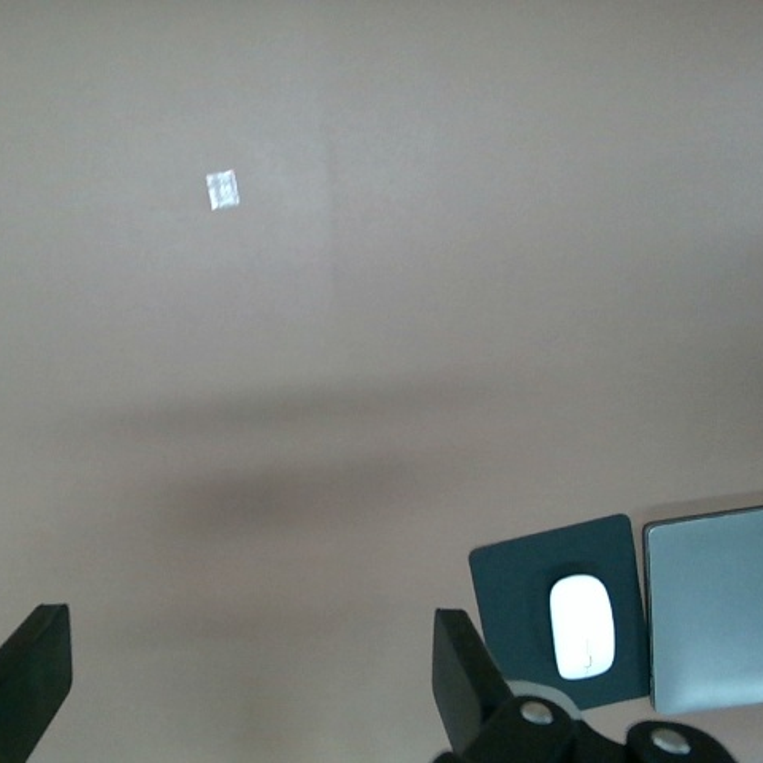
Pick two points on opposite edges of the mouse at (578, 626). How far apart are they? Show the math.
Real span ≈ 6.0 cm
Edges: (552, 630), (612, 623)
Span in the image = √((612 − 552)² + (630 − 623)²) = 60 px
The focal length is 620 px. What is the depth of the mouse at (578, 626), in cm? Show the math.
Depth = focal length × real span / span in the image = 620 × 6.0 / 60 = 62.0 cm
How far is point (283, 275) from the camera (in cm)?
55.2
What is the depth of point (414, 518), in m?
0.597
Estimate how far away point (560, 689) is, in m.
0.633
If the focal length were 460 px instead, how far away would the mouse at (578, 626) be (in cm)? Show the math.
Depth = focal length × real span / span in the image = 460 × 6.0 / 60 = 46.0 cm
